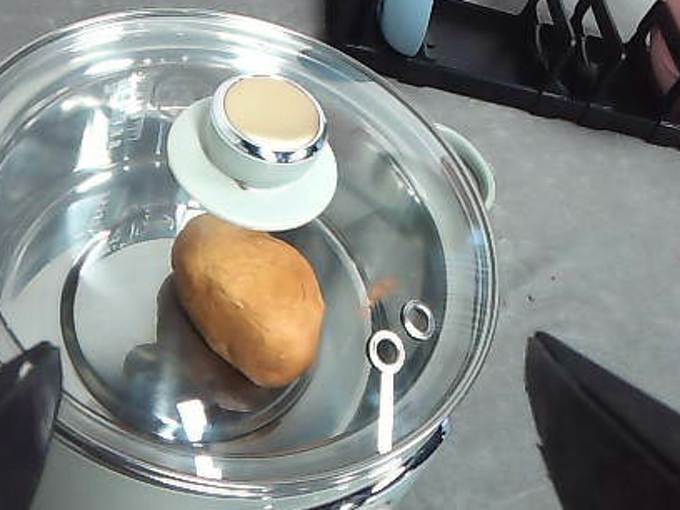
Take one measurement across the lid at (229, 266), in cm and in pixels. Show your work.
Real size ~ 23.6 cm
Edge pixels: (5, 61), (421, 441)
Size in pixels = sqrt((421 - 5)**2 + (441 - 61)**2) = 563 px
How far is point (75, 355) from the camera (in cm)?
37.0
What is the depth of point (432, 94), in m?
0.651
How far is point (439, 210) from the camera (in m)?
0.381
